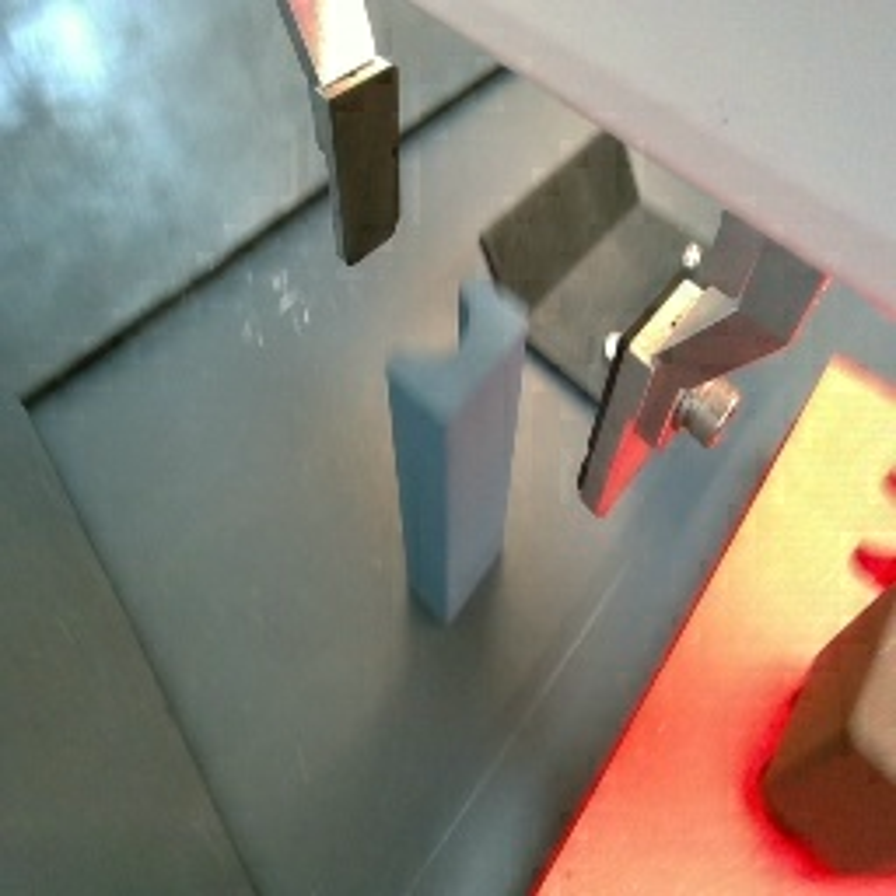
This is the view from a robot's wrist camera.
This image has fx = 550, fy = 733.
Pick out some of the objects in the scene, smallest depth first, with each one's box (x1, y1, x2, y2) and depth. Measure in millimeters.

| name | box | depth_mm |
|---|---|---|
| brown wooden block | [763, 588, 896, 872] | 116 |
| blue rectangular block | [388, 284, 525, 623] | 144 |
| red board | [539, 364, 896, 896] | 145 |

